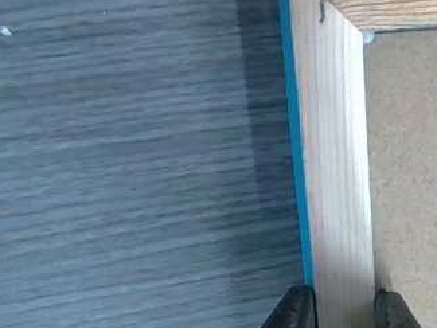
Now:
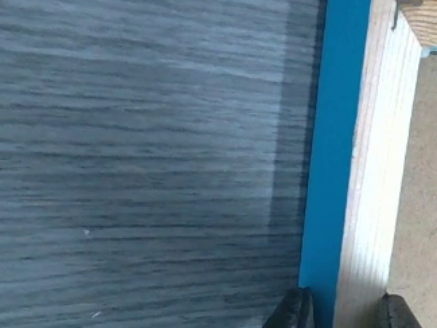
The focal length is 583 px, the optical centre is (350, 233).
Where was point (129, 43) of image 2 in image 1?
[1, 141]
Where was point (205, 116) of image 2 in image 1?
[92, 187]
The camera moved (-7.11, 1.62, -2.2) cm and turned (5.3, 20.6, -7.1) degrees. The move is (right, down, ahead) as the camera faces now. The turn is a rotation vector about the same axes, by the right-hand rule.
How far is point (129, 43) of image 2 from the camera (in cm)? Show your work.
In image 1: (1, 141)
Lens distortion: small
Corrected for the turn = (1, 141) rotated by (-5.3, -20.6, 7.1) degrees = (-352, 100)
Disparity in x = -352 - 129 = -481 px
Pixels from centre = -352 - 350 = -702 px
Depth = (focal length · move right - pixels from centre · move ahead) / disparity = (583 · (-7.11) - (-702) · (-2.2)) / (-481) = (-4145.13 - 1544.4) / (-481) = -5689.53 / (-481) = 11.8 cm
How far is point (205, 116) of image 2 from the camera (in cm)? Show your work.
In image 1: (92, 187)
Lens distortion: small
Corrected for the turn = (92, 187) rotated by (-5.3, -20.6, 7.1) degrees = (-211, 181)
Disparity in x = -211 - 205 = -416 px
Pixels from centre = -211 - 350 = -561 px
Depth = (focal length · move right - pixels from centre · move ahead) / disparity = (583 · (-7.11) - (-561) · (-2.2)) / (-416) = (-4145.13 - 1234.2) / (-416) = -5379.33 / (-416) = 12.9 cm
